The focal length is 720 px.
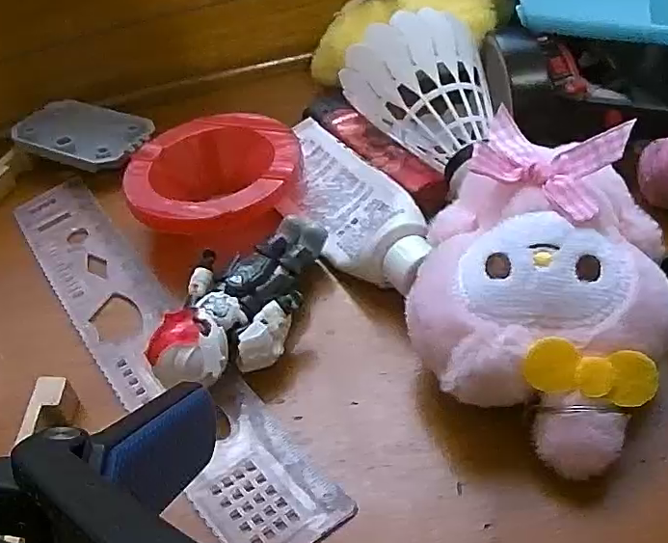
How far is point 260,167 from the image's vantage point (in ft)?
0.91

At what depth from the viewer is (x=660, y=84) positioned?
27.2 centimetres

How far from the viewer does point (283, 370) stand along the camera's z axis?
0.724ft

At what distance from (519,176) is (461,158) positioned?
50 millimetres

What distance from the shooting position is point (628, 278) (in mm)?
182

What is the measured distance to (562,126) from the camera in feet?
0.88

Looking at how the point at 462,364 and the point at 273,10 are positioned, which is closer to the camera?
the point at 462,364

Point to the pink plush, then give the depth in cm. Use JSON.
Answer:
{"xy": [544, 300], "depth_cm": 18.1}

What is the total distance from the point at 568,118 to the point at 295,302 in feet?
0.43

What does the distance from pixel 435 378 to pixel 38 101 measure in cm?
25.3

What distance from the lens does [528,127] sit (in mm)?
268

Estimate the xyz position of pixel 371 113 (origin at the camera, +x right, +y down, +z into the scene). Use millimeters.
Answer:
(14, -61, 277)

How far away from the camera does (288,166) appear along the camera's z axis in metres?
0.26

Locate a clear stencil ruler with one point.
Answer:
[120,339]

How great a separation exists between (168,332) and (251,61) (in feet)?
0.64

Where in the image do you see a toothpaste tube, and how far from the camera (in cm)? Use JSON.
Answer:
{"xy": [361, 203], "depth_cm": 25.5}

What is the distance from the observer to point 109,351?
9.18 inches

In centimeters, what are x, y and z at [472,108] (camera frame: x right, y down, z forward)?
(5.1, -6.0, 26.0)

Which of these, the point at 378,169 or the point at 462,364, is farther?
the point at 378,169

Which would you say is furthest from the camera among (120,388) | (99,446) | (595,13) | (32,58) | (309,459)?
(32,58)
